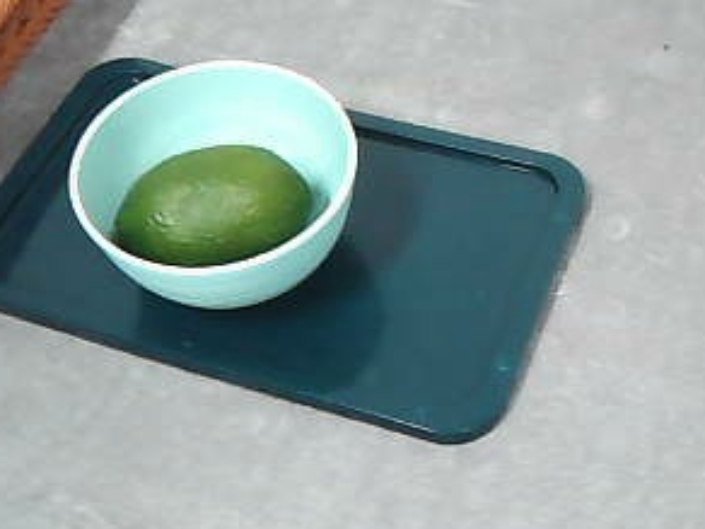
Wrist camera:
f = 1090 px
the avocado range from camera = 17.9 inches.
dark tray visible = Yes.
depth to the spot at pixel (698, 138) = 21.0 inches.
